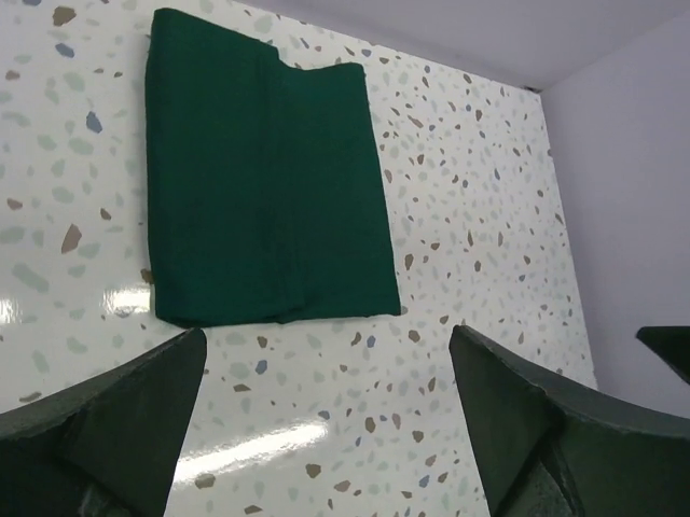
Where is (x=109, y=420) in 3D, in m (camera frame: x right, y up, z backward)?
(-0.050, -0.033, -0.086)

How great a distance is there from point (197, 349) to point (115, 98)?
0.383 meters

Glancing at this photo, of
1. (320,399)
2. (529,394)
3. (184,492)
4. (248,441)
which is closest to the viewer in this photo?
(529,394)

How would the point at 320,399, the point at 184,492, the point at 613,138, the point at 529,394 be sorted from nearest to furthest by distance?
the point at 529,394
the point at 184,492
the point at 320,399
the point at 613,138

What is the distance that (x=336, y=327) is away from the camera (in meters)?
0.506

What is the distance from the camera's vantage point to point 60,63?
0.394 metres

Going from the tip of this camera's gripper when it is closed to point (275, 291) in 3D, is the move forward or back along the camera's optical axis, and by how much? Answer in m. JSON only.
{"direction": "forward", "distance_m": 0.284}

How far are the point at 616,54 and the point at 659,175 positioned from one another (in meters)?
0.242

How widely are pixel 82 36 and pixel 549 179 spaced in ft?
2.537

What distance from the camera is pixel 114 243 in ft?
1.283

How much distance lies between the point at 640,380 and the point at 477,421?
812 millimetres

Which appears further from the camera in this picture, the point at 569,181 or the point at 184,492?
the point at 569,181

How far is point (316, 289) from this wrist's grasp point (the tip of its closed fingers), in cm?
31.7

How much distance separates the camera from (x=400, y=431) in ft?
1.735

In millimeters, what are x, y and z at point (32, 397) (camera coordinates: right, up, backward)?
(-261, -111, -339)

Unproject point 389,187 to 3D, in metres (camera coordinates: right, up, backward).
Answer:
(0.053, 0.104, -0.589)

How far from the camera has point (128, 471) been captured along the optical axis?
0.094m

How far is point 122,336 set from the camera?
15.03 inches

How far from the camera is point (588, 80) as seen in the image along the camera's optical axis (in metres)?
0.813

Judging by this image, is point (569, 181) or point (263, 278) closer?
point (263, 278)

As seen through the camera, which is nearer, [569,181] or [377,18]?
[377,18]

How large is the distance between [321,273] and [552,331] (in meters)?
0.482

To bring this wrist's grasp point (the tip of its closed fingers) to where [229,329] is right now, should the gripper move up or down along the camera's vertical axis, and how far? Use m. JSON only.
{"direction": "down", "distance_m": 0.045}

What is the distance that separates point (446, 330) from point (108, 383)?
21.56 inches

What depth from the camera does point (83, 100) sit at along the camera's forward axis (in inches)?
15.68

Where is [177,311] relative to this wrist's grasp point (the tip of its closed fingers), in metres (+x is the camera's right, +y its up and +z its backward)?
(-0.156, -0.023, -0.246)

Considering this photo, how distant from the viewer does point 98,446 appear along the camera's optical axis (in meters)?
0.082
